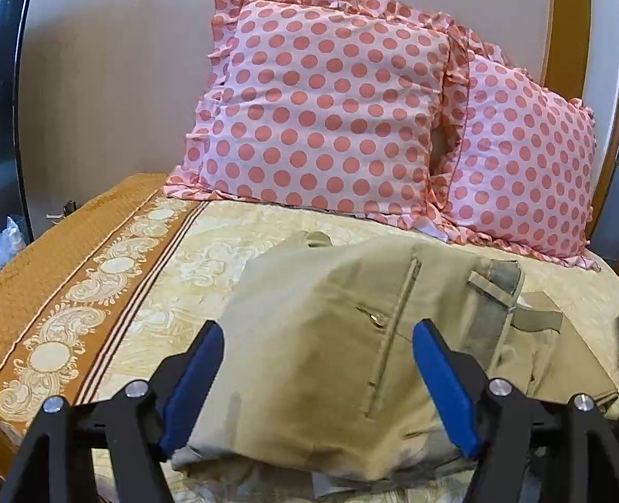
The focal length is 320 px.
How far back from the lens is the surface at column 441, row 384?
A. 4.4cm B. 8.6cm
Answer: B. 8.6cm
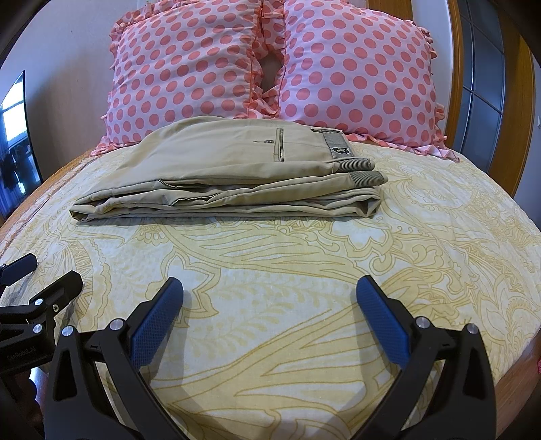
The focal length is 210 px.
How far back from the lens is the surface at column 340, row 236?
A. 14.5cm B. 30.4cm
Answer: A. 14.5cm
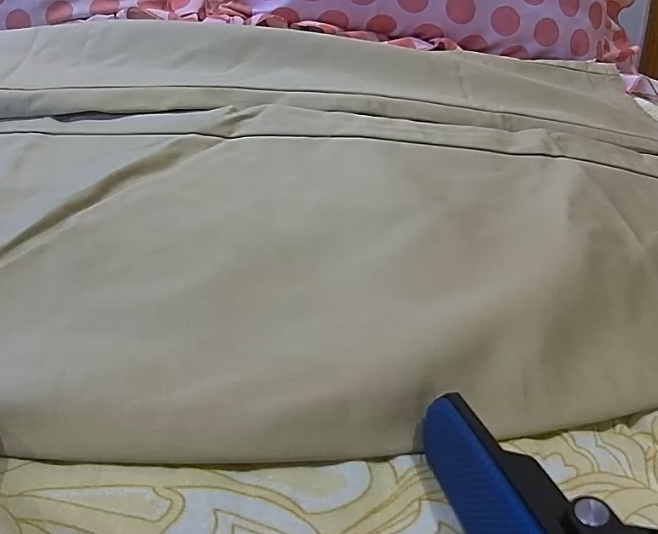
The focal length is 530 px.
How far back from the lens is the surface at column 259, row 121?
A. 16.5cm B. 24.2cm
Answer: B. 24.2cm
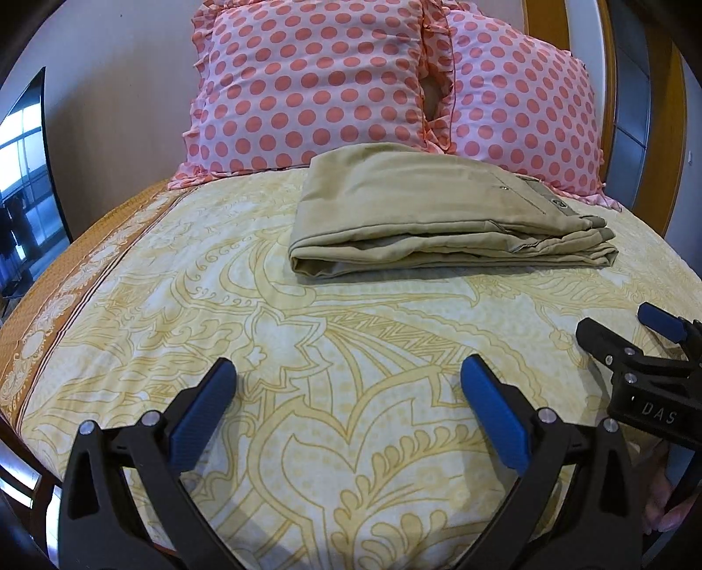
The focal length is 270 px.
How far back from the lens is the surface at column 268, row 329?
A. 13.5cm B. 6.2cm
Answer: A. 13.5cm
